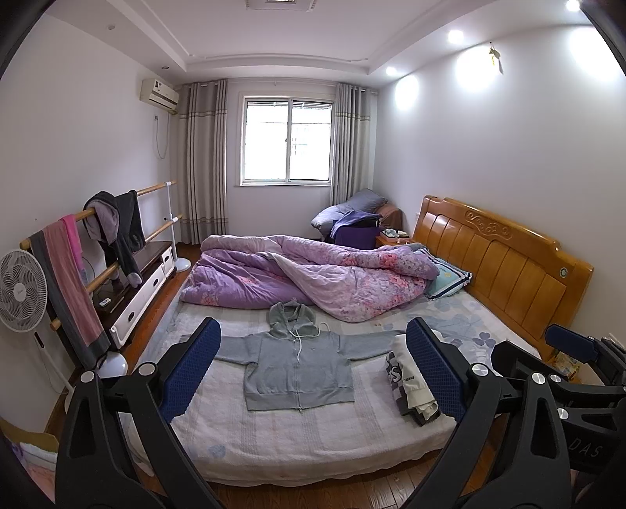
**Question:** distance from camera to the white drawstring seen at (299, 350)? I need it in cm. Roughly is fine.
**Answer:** 103

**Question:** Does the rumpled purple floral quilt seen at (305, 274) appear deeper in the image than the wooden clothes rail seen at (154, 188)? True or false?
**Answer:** false

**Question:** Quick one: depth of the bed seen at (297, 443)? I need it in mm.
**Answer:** 600

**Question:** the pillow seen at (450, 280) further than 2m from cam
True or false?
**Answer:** false

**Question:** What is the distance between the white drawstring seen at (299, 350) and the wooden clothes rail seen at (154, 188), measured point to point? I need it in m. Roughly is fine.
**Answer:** 2.30

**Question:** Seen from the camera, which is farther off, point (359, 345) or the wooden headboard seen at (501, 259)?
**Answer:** wooden headboard seen at (501, 259)

